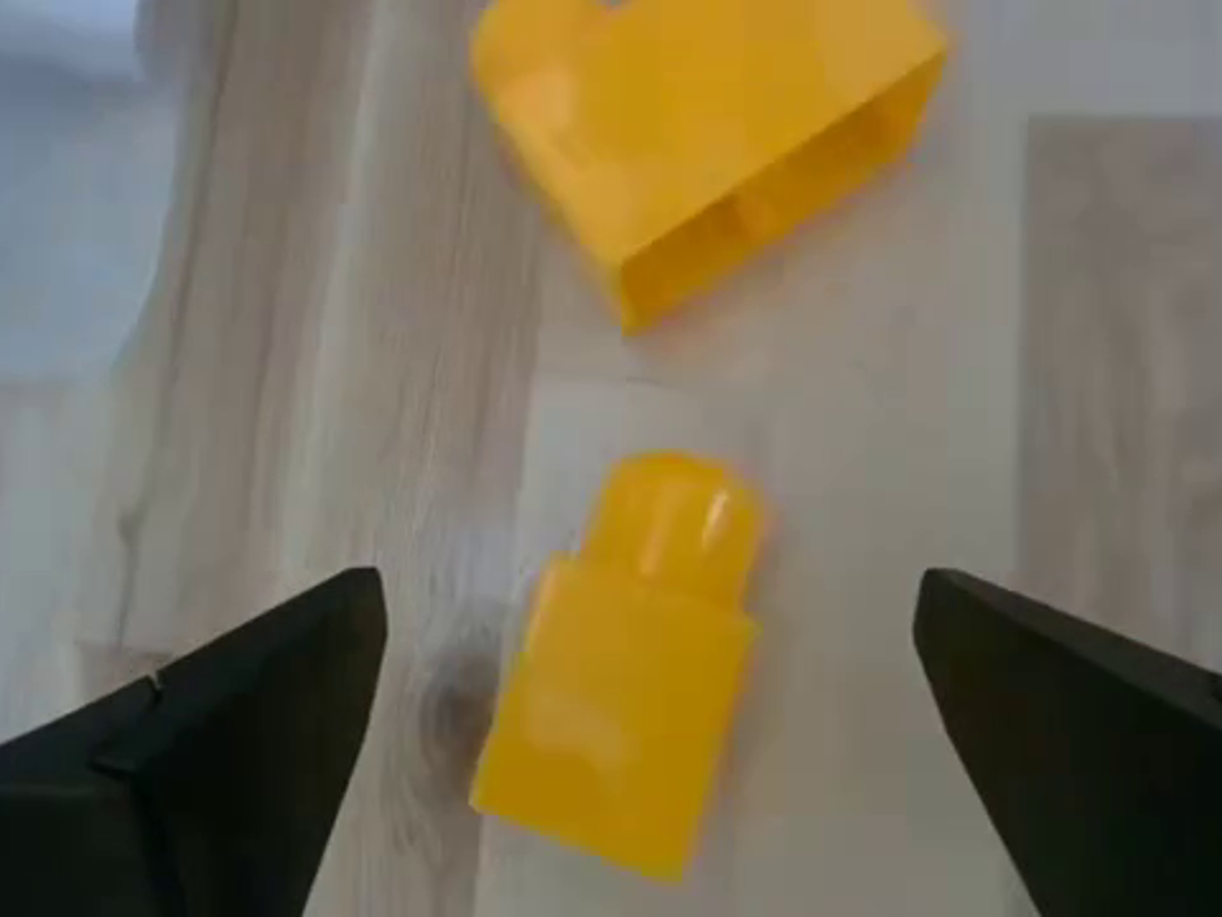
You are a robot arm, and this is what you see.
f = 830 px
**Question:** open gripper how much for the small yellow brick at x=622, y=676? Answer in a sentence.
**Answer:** Side to side, the width of the small yellow brick at x=622, y=676 is about 3.4 centimetres.

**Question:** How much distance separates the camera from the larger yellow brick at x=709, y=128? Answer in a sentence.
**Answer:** The larger yellow brick at x=709, y=128 sits 12.6 centimetres from the camera.

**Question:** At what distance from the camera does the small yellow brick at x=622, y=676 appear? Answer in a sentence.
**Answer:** The range from the camera to the small yellow brick at x=622, y=676 is 12.5 centimetres.

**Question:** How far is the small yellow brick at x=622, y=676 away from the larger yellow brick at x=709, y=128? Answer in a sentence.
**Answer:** Measured in 3D, the distance from the small yellow brick at x=622, y=676 to the larger yellow brick at x=709, y=128 is 8.4 centimetres.

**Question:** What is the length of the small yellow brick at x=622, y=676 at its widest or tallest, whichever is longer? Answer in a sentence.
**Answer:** The true length of the small yellow brick at x=622, y=676, not its pixel size, is 6.3 centimetres.

